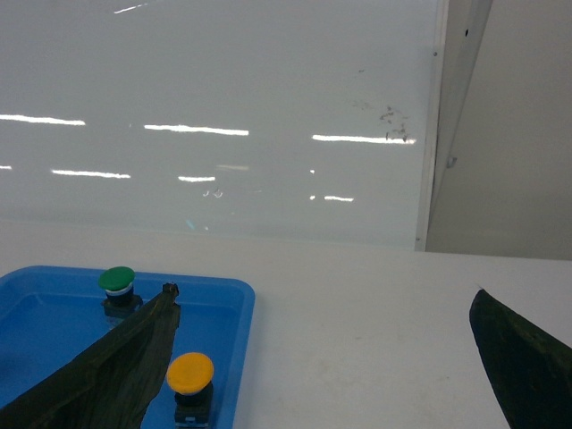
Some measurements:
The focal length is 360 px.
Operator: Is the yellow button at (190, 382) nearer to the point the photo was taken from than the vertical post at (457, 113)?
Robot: yes
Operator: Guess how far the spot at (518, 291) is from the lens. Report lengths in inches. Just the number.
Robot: 21.2
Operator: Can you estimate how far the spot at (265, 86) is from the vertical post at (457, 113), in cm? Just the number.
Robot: 31.7
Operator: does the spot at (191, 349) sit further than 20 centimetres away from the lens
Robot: yes
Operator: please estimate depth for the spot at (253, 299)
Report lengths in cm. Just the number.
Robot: 44.3
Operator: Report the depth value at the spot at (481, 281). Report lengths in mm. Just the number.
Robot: 555
